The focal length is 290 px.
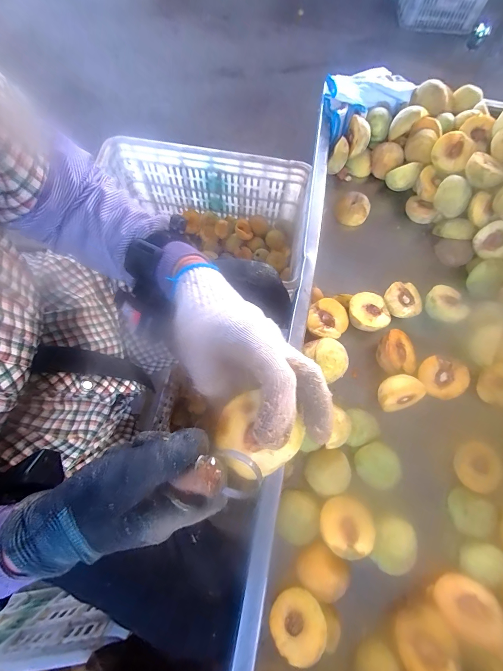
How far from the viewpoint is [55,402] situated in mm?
319

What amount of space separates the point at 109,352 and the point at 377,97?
0.66m

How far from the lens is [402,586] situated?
1.193ft

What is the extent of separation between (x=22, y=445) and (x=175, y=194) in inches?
30.25

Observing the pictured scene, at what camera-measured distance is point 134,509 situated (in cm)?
17.4

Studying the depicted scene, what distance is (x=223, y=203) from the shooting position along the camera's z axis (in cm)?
87.2

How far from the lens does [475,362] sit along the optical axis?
0.44 metres

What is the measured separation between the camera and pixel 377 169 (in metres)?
0.55

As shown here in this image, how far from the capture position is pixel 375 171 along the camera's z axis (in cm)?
55.3

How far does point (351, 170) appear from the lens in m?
0.56

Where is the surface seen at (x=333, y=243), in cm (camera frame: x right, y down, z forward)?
(15.9, -18.0, 57.0)

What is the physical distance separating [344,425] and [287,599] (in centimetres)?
19.9

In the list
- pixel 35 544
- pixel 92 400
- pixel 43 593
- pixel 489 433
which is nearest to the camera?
pixel 35 544

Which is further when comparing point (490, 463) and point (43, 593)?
point (43, 593)

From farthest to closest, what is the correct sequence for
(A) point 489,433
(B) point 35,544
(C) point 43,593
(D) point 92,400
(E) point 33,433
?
(C) point 43,593 > (A) point 489,433 > (D) point 92,400 > (E) point 33,433 > (B) point 35,544

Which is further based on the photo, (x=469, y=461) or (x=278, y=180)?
(x=278, y=180)

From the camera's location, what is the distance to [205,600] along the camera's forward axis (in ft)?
1.00

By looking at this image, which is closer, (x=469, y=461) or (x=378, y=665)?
(x=378, y=665)

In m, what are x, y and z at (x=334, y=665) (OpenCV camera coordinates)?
(0.094, 0.374, 0.332)

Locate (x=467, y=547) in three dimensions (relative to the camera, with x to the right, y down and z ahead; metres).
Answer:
(0.266, 0.261, 0.361)

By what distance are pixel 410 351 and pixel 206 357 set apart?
34.7cm

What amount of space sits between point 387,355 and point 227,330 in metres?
0.29

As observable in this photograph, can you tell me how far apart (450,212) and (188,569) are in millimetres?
641
